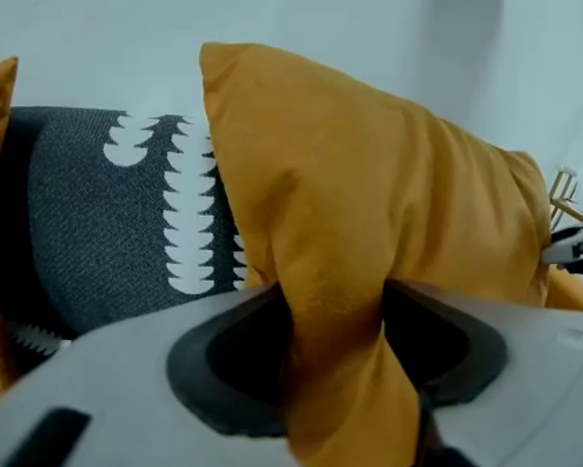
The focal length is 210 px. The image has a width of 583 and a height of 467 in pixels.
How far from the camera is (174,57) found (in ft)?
0.536

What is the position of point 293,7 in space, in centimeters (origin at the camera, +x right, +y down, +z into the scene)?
(-1.1, -23.7, 14.4)

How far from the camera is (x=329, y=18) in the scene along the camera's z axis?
0.153 meters

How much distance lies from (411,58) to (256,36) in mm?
208

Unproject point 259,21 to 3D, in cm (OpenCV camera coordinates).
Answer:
(-4.7, -21.7, 15.1)

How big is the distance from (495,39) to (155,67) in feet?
1.781

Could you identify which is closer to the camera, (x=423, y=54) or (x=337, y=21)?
(x=337, y=21)

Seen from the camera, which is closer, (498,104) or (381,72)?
(381,72)

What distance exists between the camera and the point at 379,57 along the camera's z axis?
185mm

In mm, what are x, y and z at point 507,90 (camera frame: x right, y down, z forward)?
(445, -276, 219)

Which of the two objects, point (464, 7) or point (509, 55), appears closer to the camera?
point (464, 7)

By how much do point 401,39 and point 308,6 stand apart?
0.132 meters

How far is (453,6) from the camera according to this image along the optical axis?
5.03 inches

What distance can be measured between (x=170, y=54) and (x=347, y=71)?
0.205m

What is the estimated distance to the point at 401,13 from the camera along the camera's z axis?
145mm

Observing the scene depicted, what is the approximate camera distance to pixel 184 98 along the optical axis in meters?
0.194

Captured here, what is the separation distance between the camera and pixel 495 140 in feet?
0.965

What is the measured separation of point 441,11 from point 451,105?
0.155 meters

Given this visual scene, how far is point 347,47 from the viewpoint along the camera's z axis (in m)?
0.176

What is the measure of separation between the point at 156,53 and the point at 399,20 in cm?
29.9

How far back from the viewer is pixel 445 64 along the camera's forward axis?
7.50 inches
